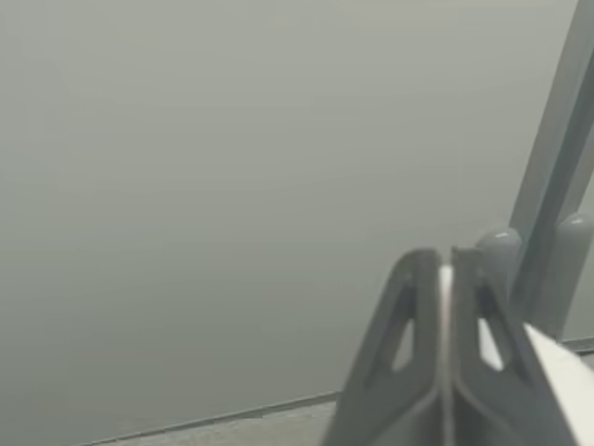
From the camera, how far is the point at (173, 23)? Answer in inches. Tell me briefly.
The z-distance from the camera to the point at (173, 23) is 16.0 in.

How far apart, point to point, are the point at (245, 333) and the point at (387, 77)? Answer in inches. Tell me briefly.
The distance from the point at (245, 333) to the point at (387, 77) is 8.4 in.

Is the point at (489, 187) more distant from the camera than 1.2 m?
No

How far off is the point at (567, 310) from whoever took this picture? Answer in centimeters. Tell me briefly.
From the viewpoint of this photo, the point at (567, 310) is 63.7 cm away.

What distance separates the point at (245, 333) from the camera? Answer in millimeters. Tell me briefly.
The camera sees the point at (245, 333) at a depth of 549 mm.

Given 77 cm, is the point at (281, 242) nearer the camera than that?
Yes

